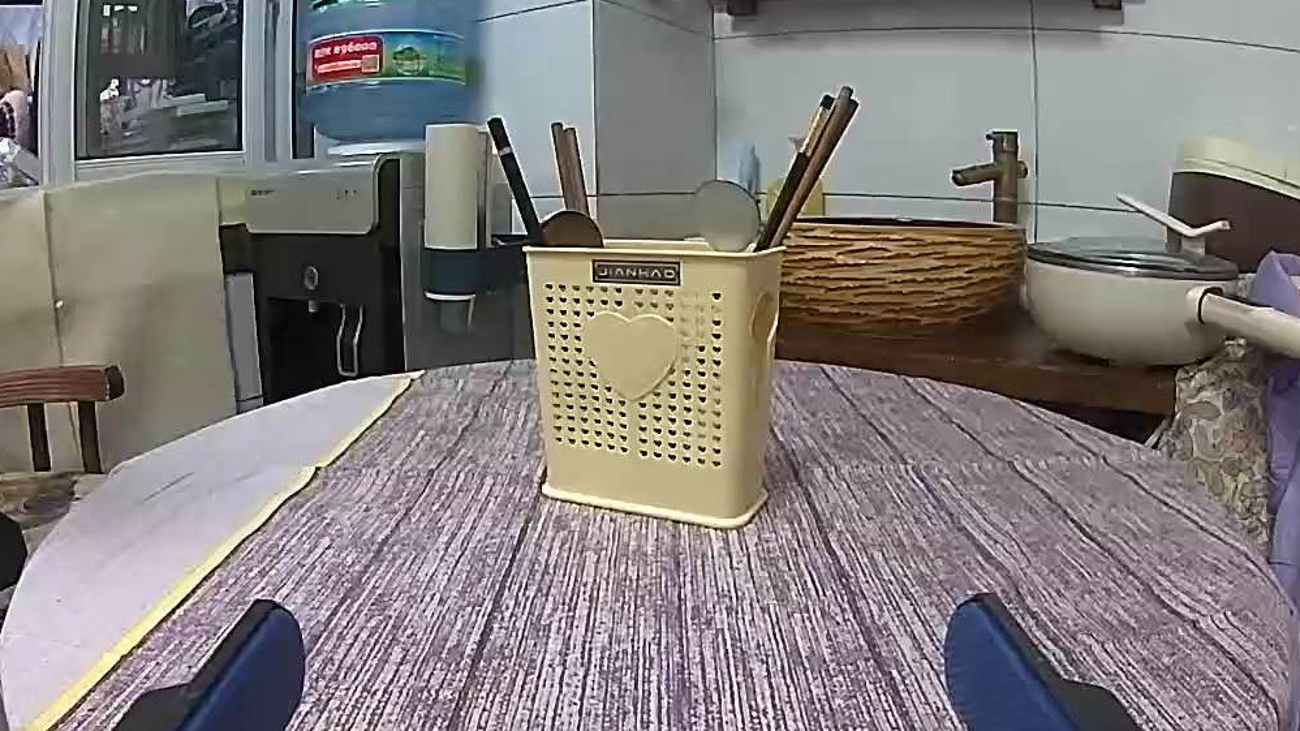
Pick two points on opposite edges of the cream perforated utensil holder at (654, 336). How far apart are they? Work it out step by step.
Physical size ~ 13.7 cm
Opposite edges: (538, 373), (770, 389)
Apparent size = sqrt((770 - 538)**2 + (389 - 373)**2) = 233 px
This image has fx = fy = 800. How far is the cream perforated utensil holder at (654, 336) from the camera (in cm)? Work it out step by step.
Depth = focal length * physical size / apparent size = 800 * 13.7 / 233 = 47.0 cm
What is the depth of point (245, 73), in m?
1.16
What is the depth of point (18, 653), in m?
0.28
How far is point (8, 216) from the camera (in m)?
0.82
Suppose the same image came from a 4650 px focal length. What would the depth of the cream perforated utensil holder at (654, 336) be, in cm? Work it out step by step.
Depth = focal length * physical size / apparent size = 4650 * 13.7 / 233 = 273.4 cm
